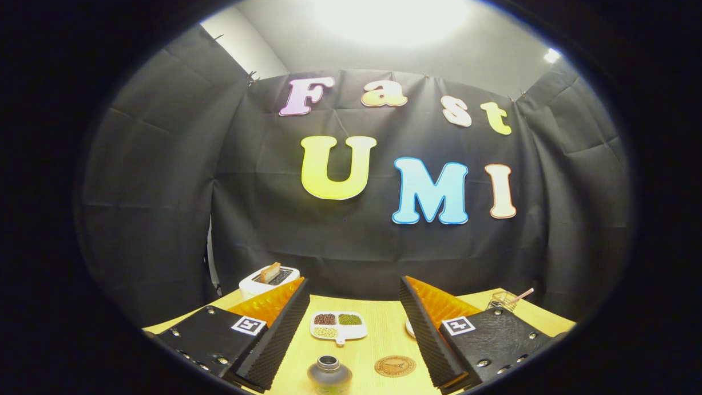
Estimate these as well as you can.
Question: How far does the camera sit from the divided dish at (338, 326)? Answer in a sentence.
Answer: It's about 0.365 m away.

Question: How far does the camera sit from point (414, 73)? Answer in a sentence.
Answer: It's about 0.823 m away.

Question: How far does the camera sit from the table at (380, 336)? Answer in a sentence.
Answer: It's about 0.334 m away.

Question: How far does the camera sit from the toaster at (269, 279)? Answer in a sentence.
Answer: It's about 0.421 m away.

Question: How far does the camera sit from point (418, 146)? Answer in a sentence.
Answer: It's about 0.731 m away.

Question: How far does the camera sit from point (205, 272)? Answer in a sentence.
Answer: It's about 0.670 m away.

